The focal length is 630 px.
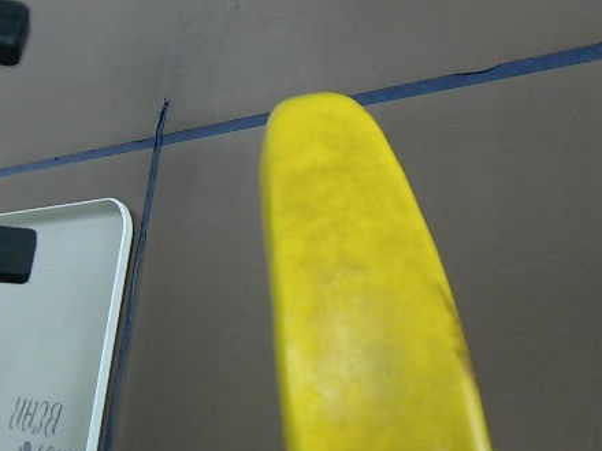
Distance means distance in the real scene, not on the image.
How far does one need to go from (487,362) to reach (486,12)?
21.4 cm

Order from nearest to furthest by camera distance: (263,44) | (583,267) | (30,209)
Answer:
(583,267) → (263,44) → (30,209)

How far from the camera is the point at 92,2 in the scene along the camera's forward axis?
70.7cm

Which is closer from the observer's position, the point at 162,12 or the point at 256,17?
the point at 256,17

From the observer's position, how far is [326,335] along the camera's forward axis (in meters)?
0.118

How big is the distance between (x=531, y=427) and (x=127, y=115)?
45.8 cm

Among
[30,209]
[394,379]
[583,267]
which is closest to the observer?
[394,379]

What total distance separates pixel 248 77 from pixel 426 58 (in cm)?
16.3

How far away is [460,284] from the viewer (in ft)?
1.167

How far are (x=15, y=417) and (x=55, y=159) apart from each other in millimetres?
258

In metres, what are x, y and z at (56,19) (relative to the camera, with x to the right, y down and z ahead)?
(-0.279, -0.236, 0.748)

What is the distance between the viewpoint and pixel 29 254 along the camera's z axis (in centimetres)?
27.2

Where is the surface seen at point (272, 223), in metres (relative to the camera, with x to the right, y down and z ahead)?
(-0.006, 0.000, 0.141)

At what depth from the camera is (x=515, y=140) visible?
35.6 centimetres

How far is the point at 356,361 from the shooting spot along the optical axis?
0.114 m

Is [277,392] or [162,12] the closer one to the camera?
[277,392]

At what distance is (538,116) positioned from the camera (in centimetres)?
35.0

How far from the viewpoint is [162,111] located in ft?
1.893

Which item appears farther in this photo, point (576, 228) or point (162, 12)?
point (162, 12)

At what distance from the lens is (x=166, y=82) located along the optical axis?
58.5cm

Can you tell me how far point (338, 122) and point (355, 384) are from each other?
0.069m

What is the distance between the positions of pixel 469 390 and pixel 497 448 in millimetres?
237

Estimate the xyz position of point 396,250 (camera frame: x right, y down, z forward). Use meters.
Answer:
(0.019, 0.005, 0.127)
